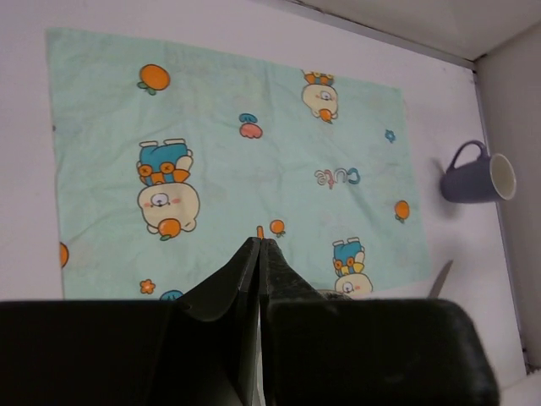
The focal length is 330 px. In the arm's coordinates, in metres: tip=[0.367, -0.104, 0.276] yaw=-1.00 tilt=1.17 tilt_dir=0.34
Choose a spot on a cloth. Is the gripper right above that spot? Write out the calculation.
Cloth: pixel (192, 150)
Spot straight below the gripper: (159, 266)
Gap right in the picture ≈ 0.028 m
Gap up in the picture ≈ 0.144 m
Picture right, in the arm's axes = (cos(yaw), sin(yaw)) = (cos(-1.00), sin(-1.00)) = (0.540, -0.841)
Picture up, in the arm's axes = (-sin(yaw), cos(yaw)) = (0.841, 0.540)
Move = gap right × picture right + gap up × picture up = 0.028 × (0.540, -0.841) + 0.144 × (0.841, 0.540) = (0.136, 0.054) m
Goal = tip + move = (0.367, -0.104) + (0.136, 0.054) = (0.503, -0.050) m
Length of the move = √(0.136² + 0.054²) = 0.146 m
Lined up (within 0.02 m)? 0.146 ≥ 0.02, so no
